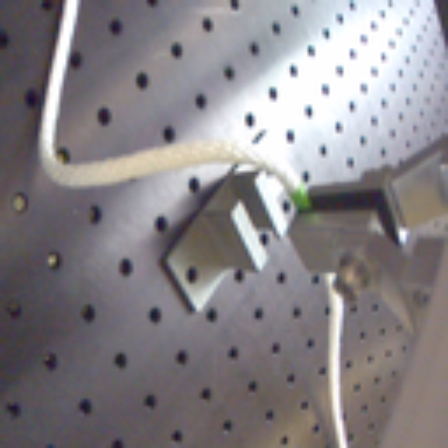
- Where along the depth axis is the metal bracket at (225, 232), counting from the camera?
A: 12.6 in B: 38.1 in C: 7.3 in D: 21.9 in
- C
